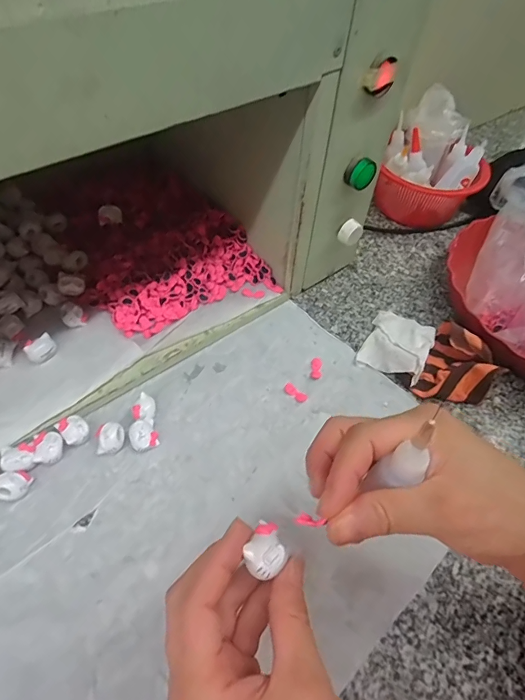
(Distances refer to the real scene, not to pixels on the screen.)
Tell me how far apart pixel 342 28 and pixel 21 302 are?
0.360m

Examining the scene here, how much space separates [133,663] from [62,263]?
36.9cm

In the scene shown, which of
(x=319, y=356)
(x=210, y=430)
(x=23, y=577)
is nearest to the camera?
(x=23, y=577)

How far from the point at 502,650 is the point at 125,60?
1.438 ft

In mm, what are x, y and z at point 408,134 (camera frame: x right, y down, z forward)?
(197, -292, 570)

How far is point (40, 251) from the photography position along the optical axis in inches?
18.13

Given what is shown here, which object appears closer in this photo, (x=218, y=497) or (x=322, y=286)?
(x=218, y=497)

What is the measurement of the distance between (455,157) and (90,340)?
52.6 cm

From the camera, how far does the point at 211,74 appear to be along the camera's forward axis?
24.3 cm

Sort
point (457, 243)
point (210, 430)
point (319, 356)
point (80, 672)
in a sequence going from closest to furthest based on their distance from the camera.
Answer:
point (80, 672) → point (210, 430) → point (319, 356) → point (457, 243)

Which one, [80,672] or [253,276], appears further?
[253,276]

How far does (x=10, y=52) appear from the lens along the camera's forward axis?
181mm

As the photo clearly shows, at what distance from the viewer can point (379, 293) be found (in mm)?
503

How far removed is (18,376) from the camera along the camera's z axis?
38.3cm

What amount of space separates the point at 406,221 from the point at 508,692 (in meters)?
0.510

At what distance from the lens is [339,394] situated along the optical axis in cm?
41.2

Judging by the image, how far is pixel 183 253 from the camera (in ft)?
1.518

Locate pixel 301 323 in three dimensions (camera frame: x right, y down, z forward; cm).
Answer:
(4.3, -3.0, 46.6)

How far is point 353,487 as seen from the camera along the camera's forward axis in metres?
0.196

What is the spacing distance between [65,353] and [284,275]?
236mm

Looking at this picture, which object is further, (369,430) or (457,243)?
(457,243)

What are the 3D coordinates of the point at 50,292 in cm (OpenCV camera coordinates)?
(-21.5, -5.9, 42.7)

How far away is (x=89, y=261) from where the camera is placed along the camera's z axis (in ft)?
1.497
